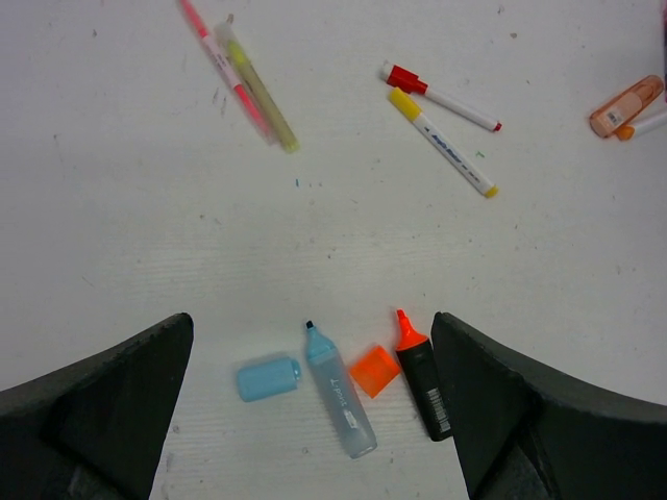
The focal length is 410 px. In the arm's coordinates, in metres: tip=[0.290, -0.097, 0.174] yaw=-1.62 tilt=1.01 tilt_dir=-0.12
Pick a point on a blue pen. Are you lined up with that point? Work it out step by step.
Blue pen: pixel (352, 427)
Going straight down, the gripper lands at: (301, 320)
Gap right in the image ≈ 0.038 m
Gap up in the image ≈ -0.077 m
Image right, in the arm's axes = (cos(yaw), sin(yaw)) = (cos(-1.62), sin(-1.62)) = (-0.049, -0.999)
Image up, in the arm's axes = (-sin(yaw), cos(yaw)) = (0.999, -0.049)
Move = gap right × image right + gap up × image up = 0.038 × (-0.049, -0.999) + (-0.077) × (0.999, -0.049) = (-0.079, -0.034) m
Goal = tip + move = (0.290, -0.097) + (-0.079, -0.034) = (0.211, -0.131) m
Distance to move = √((-0.079)² + (-0.034)²) = 0.086 m
Lined up (within 0.02 m)? 0.086 ≥ 0.02, so no
